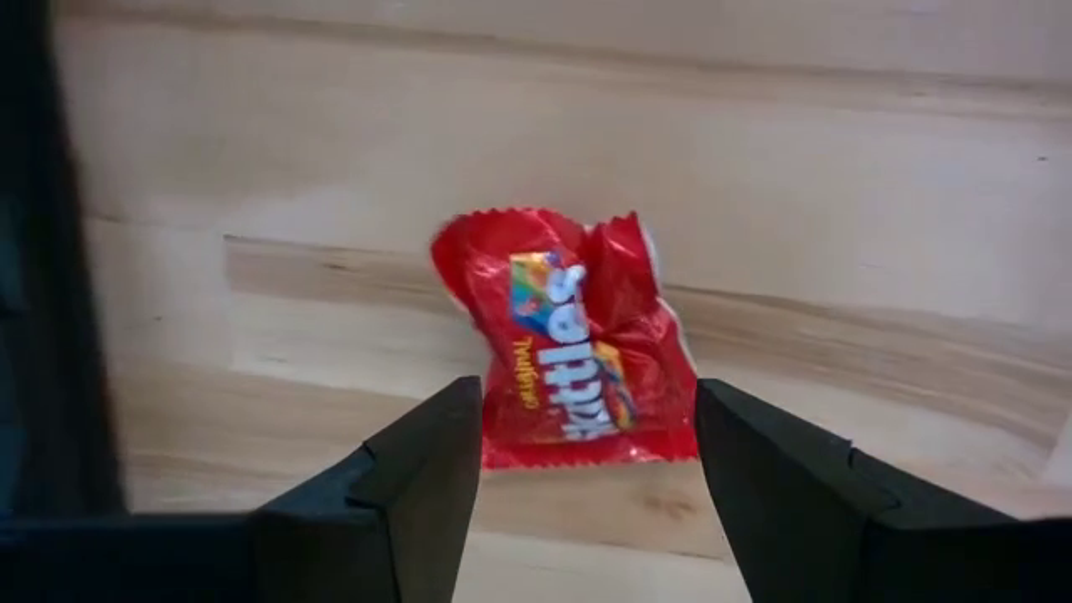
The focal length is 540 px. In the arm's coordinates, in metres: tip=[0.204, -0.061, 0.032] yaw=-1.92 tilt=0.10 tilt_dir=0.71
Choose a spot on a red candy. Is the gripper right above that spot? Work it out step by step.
Red candy: at (590, 386)
Going straight down, the gripper lands at: (591, 363)
Offset right in the picture ≈ 0.000 m
Offset up in the picture ≈ -0.006 m
Picture right, in the arm's axes = (cos(yaw), sin(yaw)) = (cos(-1.92), sin(-1.92)) = (-0.342, -0.940)
Picture up, in the arm's axes = (-sin(yaw), cos(yaw)) = (0.940, -0.342)
Move = offset right × picture right + offset up × picture up = 0.000 × (-0.342, -0.940) + (-0.006) × (0.940, -0.342) = (-0.006, 0.002) m
Goal = tip + move = (0.204, -0.061) + (-0.006, 0.002) = (0.198, -0.059) m
Length of the move = √((-0.006)² + 0.002²) = 0.006 m
Lined up (within 0.02 m)? 0.006 < 0.02, so yes
